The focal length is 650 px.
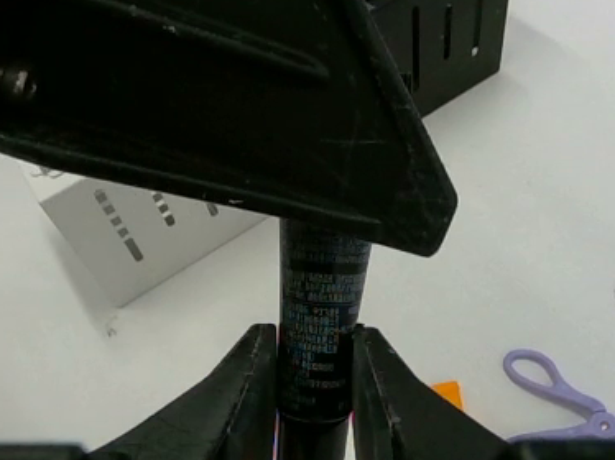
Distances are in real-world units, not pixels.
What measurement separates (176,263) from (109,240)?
0.212 ft

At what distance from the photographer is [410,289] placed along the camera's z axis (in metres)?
0.450

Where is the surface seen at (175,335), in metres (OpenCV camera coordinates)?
(-0.093, 0.075, 0.455)

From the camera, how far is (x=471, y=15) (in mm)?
493

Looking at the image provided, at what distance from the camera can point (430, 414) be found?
0.293ft

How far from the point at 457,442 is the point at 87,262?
0.387 metres

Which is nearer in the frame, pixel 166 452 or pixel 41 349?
pixel 166 452

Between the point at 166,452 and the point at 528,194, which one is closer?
the point at 166,452

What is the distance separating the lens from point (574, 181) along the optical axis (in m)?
0.486

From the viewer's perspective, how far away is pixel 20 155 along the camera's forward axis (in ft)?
0.317

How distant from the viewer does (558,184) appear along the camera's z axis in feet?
1.595

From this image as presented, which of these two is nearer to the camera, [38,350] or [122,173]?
[122,173]

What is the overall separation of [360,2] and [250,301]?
37.6cm

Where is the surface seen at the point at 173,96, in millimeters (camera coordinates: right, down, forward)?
(-21, -21, 101)

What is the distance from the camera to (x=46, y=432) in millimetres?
426

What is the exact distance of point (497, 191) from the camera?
49.0cm

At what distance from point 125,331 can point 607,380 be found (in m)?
0.324

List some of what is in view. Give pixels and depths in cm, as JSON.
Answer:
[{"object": "white slotted box", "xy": [130, 227], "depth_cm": 43.0}]
